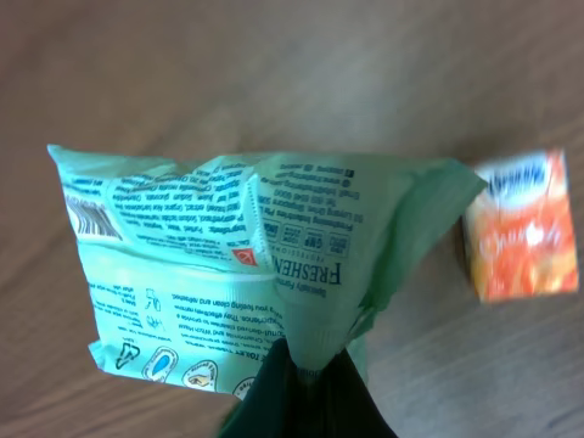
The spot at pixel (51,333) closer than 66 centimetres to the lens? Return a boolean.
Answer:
true
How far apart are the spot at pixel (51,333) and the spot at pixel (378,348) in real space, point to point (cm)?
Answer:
about 24.1 centimetres
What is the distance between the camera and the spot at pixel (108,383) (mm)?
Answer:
about 302 millimetres
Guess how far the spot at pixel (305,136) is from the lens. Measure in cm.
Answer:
about 24.2 centimetres
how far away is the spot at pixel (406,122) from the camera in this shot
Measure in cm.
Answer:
about 22.8 centimetres
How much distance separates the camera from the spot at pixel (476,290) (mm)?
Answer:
about 212 millimetres
